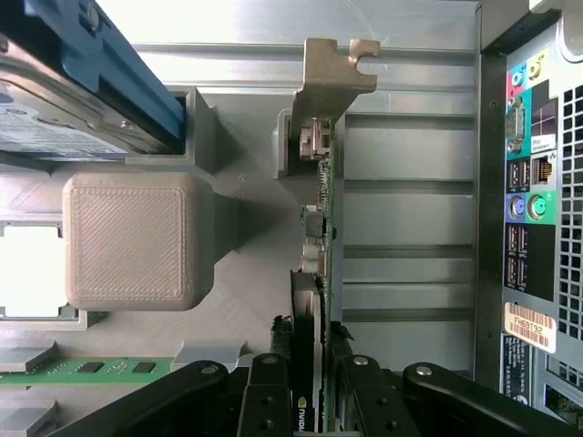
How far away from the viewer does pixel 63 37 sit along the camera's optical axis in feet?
0.256

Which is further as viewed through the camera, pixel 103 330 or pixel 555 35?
pixel 103 330

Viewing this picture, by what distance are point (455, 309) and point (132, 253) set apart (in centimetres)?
20.9

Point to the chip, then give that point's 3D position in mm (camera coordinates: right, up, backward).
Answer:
(28, 269), at (-142, -26, -192)

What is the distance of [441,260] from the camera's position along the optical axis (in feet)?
0.731

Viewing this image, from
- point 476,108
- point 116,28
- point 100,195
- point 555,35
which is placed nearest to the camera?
point 100,195

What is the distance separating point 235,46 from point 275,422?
207mm

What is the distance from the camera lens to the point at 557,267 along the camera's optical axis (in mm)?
168

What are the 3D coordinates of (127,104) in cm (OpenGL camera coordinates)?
(-5.1, 3.7, -11.2)

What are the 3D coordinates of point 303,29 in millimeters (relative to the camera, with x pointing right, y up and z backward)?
(8, 118, -217)

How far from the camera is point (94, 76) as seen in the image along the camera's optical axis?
92 millimetres

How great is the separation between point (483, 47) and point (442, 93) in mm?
31

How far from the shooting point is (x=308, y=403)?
0.436 feet

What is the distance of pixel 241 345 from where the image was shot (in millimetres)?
212

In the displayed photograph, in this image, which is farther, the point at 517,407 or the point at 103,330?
the point at 103,330

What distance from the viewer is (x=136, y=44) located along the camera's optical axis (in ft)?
0.703

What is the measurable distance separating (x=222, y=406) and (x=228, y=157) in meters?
0.148

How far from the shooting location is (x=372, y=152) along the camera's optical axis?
0.221 m
